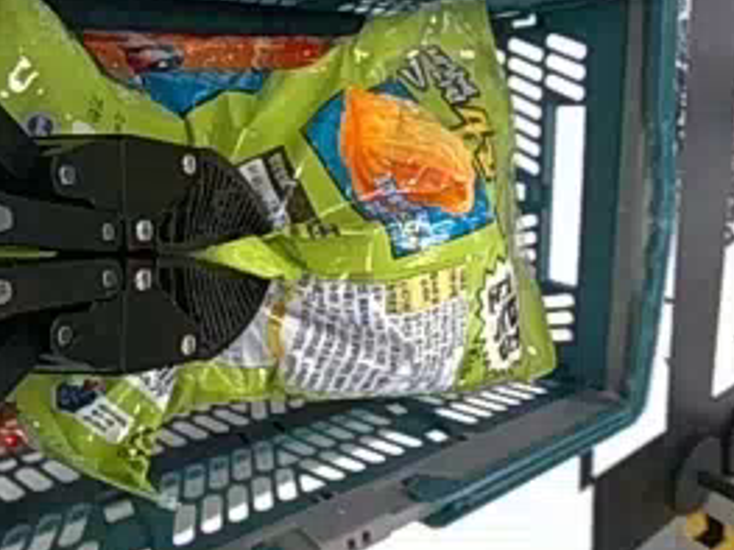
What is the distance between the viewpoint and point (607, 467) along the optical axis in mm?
1908

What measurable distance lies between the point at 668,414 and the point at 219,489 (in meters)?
2.185

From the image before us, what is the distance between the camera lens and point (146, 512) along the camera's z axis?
223mm

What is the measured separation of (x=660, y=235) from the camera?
23.9 centimetres

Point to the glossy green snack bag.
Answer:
(509, 322)

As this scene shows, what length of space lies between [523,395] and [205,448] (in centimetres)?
14.3

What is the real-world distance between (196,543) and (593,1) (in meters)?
0.258

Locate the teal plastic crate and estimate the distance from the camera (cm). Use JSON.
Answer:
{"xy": [660, 202], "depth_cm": 23.5}

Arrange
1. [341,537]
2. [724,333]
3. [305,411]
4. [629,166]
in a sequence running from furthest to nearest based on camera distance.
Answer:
[724,333] > [305,411] > [629,166] > [341,537]

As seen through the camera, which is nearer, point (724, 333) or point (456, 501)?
point (456, 501)

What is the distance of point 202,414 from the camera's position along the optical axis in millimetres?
290

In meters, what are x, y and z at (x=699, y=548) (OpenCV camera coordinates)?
(1.293, 1.073, 2.226)

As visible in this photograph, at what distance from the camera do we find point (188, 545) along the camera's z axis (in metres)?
0.203

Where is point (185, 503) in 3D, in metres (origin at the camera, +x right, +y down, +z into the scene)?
(-0.063, 0.081, 0.226)

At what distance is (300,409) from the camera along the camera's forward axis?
0.944ft

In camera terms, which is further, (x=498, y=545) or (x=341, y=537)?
(x=498, y=545)

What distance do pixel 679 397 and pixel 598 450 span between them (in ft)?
1.526

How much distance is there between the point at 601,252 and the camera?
0.870 feet

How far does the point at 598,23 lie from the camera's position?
0.812 feet
